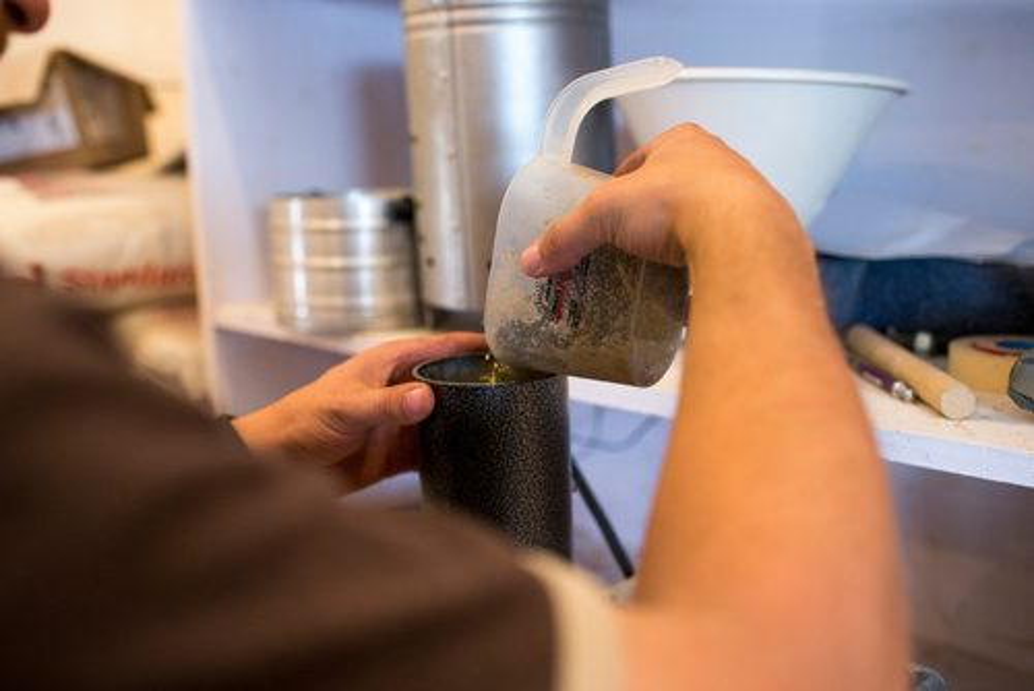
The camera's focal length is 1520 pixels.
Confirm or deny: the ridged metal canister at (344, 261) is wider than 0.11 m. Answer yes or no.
yes
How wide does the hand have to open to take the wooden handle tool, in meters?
Around 0.021 m, I'd say.
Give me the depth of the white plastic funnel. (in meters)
1.168 m, roughly.
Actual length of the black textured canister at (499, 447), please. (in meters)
0.156 m or so.
